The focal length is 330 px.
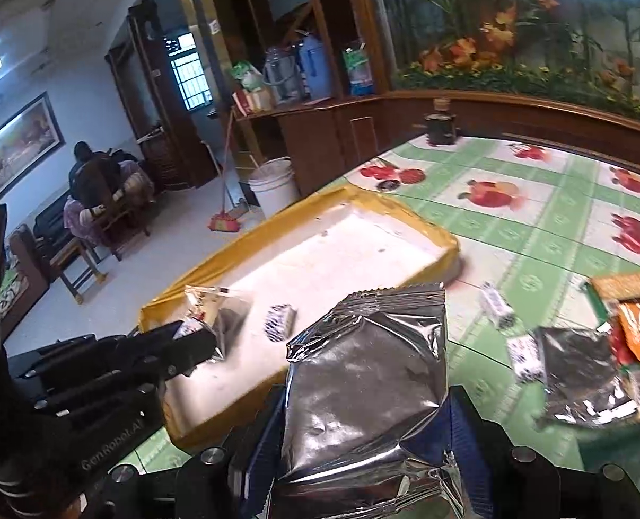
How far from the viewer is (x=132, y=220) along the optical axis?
9.897 feet

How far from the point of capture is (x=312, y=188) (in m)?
1.87

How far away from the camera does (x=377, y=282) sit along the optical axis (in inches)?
12.25

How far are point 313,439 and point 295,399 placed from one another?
0.02 metres

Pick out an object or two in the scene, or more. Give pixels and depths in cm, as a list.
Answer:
- tray (426, 232): 31.1 cm
- crinkled silver foil bag (365, 399): 10.1 cm

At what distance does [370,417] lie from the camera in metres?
0.10

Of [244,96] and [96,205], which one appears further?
[96,205]

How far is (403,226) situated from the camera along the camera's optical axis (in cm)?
34.2

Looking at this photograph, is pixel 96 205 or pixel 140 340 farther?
pixel 96 205

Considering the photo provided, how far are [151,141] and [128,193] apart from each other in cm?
145.2

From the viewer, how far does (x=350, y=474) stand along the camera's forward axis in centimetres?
8.3

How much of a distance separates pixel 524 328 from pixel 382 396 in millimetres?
185

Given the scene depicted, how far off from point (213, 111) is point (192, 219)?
2497 millimetres

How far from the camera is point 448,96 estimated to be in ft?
3.73

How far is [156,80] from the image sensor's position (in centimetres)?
294.5

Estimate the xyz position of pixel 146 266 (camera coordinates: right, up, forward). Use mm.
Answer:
(-1427, -11, 2405)

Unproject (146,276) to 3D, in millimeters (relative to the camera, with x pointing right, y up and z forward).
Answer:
(-1334, -86, 2252)

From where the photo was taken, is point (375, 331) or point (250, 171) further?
point (250, 171)
